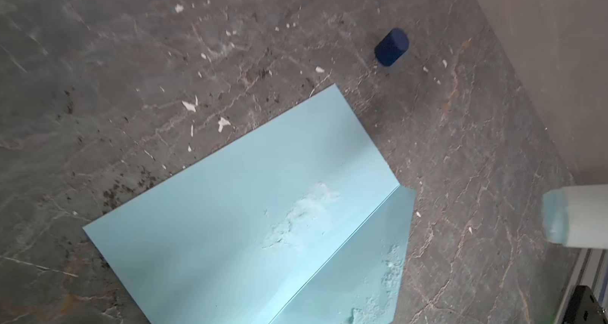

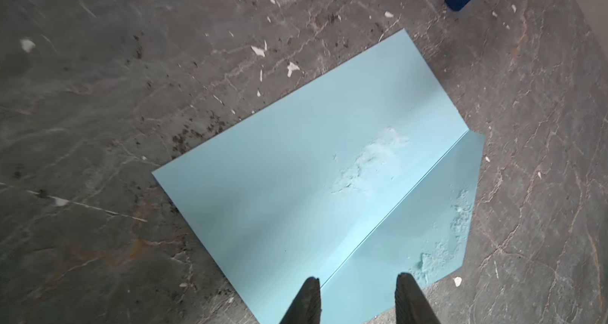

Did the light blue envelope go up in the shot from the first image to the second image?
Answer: Yes.
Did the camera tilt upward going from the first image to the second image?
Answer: No.
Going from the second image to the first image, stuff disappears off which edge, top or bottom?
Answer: Bottom.
